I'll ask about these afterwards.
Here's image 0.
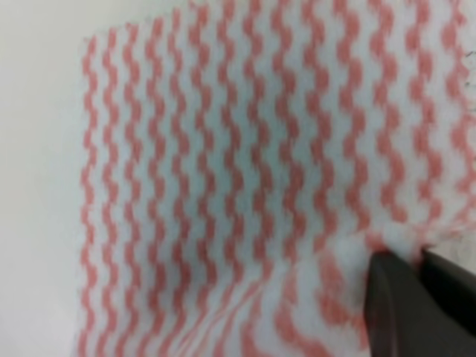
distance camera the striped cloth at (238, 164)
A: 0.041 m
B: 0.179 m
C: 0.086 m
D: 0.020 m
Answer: B
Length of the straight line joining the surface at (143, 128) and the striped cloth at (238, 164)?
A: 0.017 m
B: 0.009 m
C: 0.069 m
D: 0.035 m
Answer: C
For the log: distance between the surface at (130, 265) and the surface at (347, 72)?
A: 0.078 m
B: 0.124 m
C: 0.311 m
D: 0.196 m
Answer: B
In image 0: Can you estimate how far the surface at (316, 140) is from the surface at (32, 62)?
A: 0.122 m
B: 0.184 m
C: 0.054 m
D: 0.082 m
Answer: B
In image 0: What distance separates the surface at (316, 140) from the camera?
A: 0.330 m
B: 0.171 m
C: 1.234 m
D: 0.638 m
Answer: B
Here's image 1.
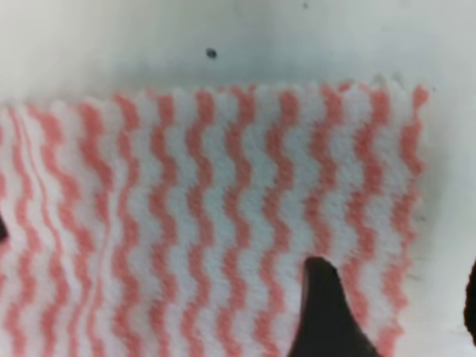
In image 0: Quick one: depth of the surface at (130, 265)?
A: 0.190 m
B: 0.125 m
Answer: A
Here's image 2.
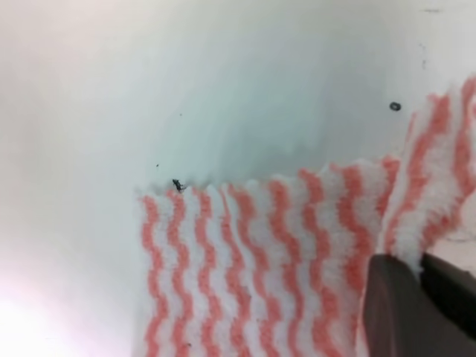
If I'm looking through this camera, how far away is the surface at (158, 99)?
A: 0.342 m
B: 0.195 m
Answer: B
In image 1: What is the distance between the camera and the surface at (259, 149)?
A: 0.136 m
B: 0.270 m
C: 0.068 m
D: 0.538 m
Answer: A
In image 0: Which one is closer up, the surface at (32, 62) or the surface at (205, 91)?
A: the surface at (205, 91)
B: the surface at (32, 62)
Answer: A
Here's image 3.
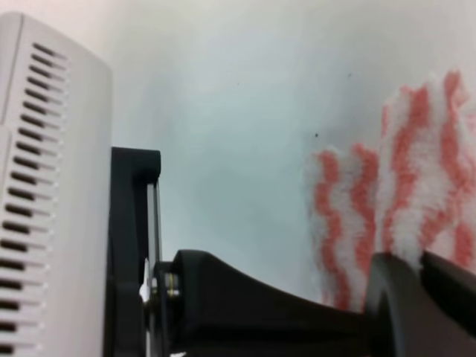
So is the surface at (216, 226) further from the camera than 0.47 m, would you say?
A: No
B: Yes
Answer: A
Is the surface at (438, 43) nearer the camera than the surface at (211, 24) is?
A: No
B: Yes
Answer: B
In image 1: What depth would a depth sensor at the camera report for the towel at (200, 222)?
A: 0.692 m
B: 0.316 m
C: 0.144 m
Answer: C
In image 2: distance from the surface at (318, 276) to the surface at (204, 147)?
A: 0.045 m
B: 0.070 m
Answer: B
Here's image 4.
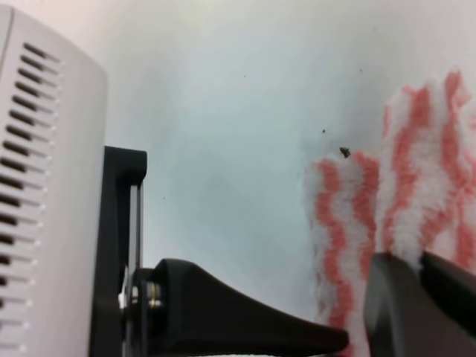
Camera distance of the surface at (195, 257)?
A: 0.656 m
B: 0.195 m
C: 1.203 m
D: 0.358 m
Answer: B
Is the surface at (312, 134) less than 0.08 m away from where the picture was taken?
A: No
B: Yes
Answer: A
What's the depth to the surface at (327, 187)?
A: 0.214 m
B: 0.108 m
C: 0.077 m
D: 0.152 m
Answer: D
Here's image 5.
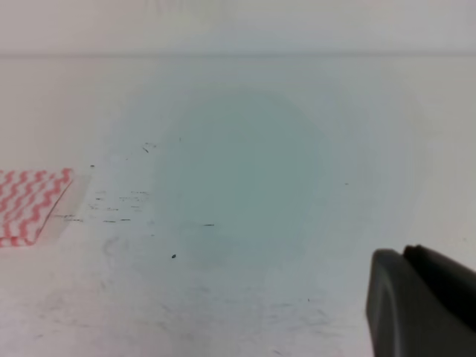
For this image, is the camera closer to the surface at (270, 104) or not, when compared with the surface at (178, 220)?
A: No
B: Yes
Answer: A
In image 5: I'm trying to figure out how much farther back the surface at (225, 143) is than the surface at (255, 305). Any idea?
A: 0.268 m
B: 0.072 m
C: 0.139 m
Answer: C
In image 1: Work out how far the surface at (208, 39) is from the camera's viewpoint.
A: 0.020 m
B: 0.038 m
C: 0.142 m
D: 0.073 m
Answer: C
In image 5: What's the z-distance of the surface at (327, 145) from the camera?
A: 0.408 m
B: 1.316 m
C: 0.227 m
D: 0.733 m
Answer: A
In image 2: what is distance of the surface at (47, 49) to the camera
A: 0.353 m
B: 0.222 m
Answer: B
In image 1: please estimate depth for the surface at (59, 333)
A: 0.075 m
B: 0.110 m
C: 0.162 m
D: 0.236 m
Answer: C
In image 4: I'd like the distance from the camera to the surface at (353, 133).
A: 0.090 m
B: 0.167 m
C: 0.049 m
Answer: B
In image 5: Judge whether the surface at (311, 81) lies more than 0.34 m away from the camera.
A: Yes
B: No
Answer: A
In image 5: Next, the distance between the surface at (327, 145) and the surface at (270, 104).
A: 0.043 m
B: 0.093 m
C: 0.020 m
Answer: B
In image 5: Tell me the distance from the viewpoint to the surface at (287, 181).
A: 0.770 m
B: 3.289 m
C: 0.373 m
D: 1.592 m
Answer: C
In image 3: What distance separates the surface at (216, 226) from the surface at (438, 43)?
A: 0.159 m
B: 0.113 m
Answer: B
